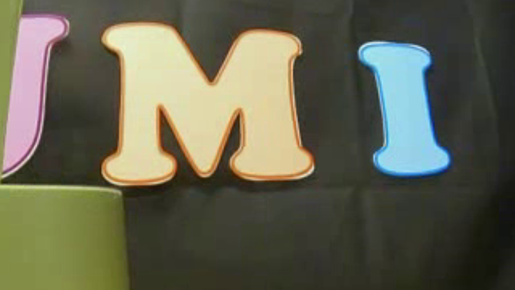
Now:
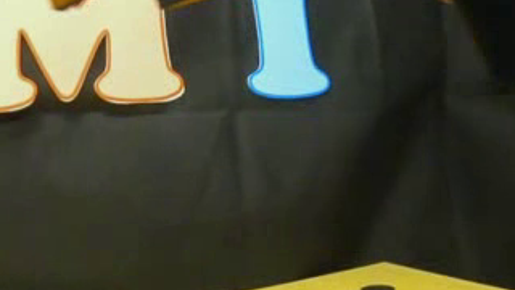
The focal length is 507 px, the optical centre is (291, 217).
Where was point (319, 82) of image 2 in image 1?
[440, 160]
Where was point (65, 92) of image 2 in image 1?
[202, 168]
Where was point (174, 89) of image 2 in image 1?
[305, 167]
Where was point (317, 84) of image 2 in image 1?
[439, 162]
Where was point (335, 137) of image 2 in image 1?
[455, 212]
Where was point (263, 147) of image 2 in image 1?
[387, 222]
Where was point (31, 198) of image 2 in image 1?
[168, 266]
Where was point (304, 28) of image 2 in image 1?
[426, 106]
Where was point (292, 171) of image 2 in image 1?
[415, 244]
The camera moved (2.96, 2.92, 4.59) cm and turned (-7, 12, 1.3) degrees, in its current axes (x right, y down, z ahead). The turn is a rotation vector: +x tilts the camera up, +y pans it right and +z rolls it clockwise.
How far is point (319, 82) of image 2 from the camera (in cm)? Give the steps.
Same point in image 1: (440, 160)
Lens distortion: too large to triangulate
Estimated depth ≈ 86.9 cm
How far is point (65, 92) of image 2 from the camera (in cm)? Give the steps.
Same point in image 1: (202, 168)
Lens distortion: too large to triangulate
Estimated depth ≈ 65.0 cm
